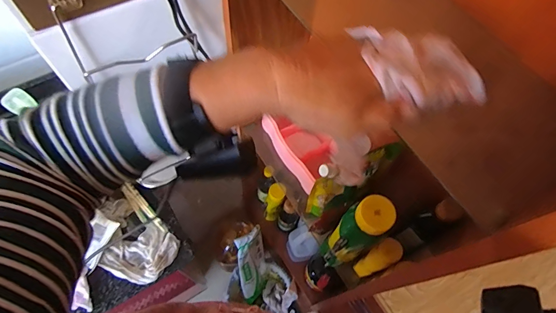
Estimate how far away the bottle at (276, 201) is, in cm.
114.2
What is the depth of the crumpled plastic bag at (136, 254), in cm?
69.5
